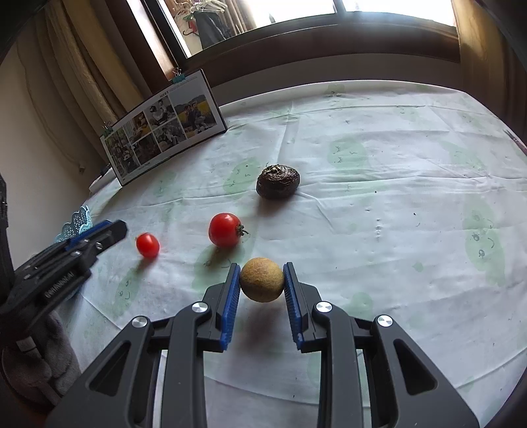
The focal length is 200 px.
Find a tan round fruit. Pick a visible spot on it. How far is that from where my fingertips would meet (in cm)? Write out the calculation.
Where the fingertips would meet: pixel (263, 273), depth ~ 12.9 cm
Tan round fruit: pixel (261, 279), depth ~ 10.7 cm
Ahead = object depth - fingertip depth = 10.7 - 12.9 = -2.2 cm
Right of the fingertips ~ -0.1 cm
Down from the fingertips ~ -0.3 cm
Total distance = sqrt(ahead**2 + right**2 + down**2) = sqrt((-2.2)**2 + (-0.1)**2 + (-0.3)**2) = 2.2 cm
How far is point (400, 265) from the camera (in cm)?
10.7
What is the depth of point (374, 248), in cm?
12.3
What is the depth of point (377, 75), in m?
0.47
